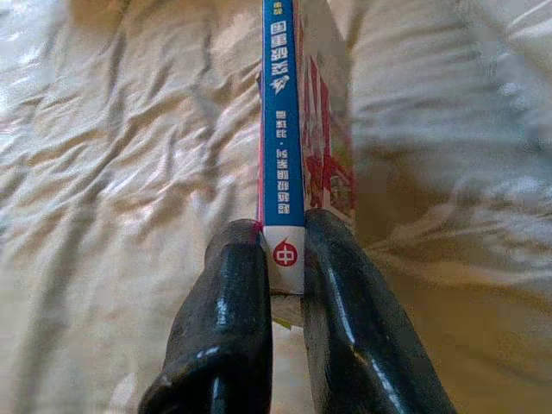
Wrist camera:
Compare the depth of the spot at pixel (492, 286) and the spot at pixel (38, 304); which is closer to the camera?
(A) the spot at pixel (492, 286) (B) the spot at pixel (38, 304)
A
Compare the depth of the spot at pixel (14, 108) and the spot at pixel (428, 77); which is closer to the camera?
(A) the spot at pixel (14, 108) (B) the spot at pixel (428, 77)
B
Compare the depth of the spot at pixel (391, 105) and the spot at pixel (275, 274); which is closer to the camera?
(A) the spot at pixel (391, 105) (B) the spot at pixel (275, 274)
B
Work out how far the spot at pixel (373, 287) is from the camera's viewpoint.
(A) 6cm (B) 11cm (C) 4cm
A
